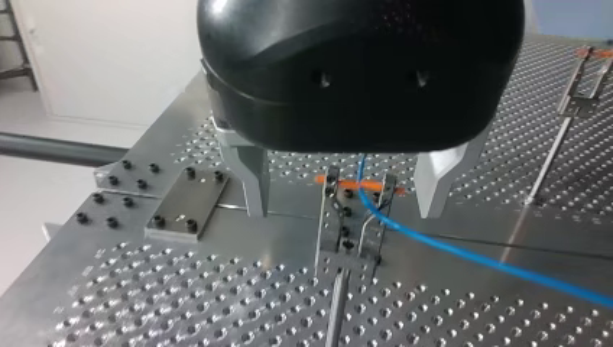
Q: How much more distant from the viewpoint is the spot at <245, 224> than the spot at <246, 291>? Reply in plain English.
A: Along the optical axis, the spot at <245, 224> is offset behind the spot at <246, 291> by 6.3 cm.
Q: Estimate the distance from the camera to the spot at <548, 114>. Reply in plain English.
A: The spot at <548, 114> has a depth from the camera of 64.9 cm.
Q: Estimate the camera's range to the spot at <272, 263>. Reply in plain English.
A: Relative to the camera, the spot at <272, 263> sits at a depth of 37.9 cm.
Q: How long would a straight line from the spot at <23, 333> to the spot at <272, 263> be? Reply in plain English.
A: Measured in 3D, the distance from the spot at <23, 333> to the spot at <272, 263> is 18.7 cm.
